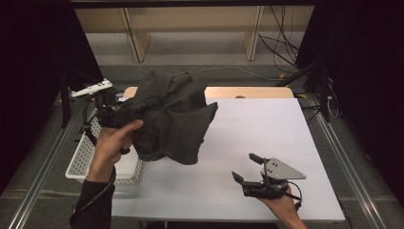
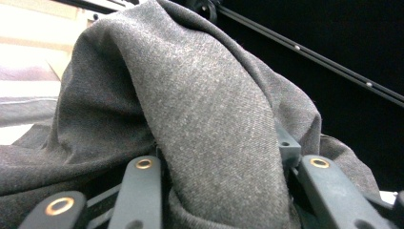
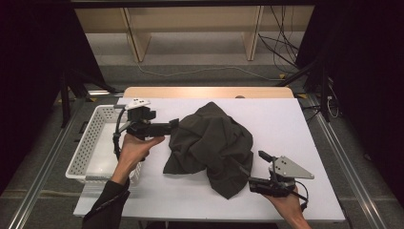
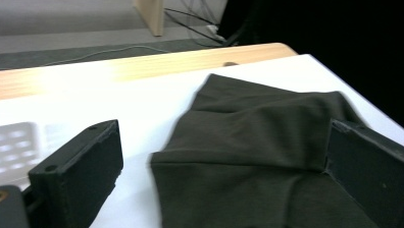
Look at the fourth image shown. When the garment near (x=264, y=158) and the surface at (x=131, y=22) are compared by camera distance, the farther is the surface at (x=131, y=22).
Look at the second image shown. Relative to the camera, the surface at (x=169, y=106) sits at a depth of 2.7 inches.
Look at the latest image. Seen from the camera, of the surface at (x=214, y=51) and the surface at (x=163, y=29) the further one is the surface at (x=163, y=29).
